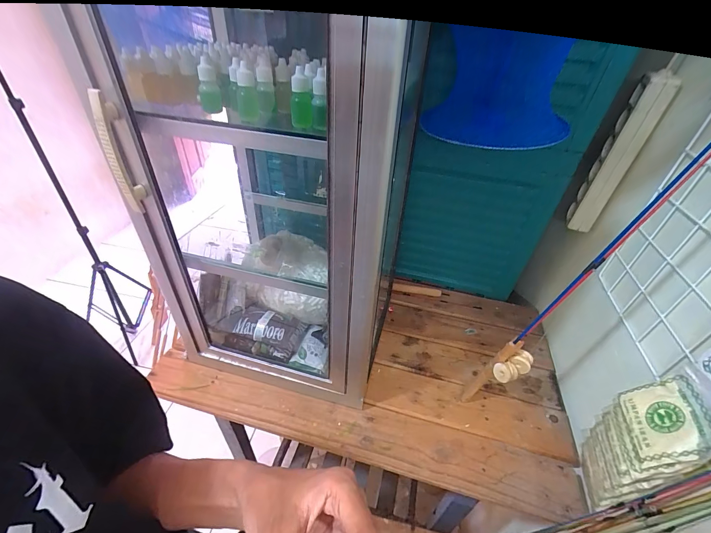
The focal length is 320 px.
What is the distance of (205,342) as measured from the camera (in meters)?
0.593

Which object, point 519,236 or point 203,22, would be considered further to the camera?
point 519,236

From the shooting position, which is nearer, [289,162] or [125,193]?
[125,193]

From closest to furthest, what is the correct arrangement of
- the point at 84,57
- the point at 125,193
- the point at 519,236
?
the point at 84,57, the point at 125,193, the point at 519,236

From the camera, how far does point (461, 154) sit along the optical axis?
0.597 m

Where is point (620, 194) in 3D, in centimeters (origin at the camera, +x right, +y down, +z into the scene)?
(49.5, -13.4, 59.9)

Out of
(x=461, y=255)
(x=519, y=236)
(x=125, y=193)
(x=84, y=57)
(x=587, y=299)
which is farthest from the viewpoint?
(x=461, y=255)

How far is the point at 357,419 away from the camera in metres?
0.574

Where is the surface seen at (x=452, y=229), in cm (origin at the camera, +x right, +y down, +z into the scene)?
(22.8, -8.6, 75.6)

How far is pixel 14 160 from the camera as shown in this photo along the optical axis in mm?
1584

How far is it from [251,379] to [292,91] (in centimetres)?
51.3

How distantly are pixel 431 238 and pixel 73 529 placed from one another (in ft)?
2.384

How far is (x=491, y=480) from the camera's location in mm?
514

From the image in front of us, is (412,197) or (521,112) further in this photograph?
(412,197)

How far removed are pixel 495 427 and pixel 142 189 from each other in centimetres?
67.8

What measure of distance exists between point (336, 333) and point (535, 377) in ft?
1.492

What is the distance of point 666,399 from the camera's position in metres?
0.388

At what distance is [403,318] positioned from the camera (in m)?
0.769

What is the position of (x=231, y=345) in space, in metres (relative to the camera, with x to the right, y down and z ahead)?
(-0.234, 0.148, 0.603)

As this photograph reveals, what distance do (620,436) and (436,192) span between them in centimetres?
49.7

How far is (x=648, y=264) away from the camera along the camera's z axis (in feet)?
1.609

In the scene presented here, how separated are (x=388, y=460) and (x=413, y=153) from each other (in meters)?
0.543

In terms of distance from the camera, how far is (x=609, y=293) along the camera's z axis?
56.4 cm
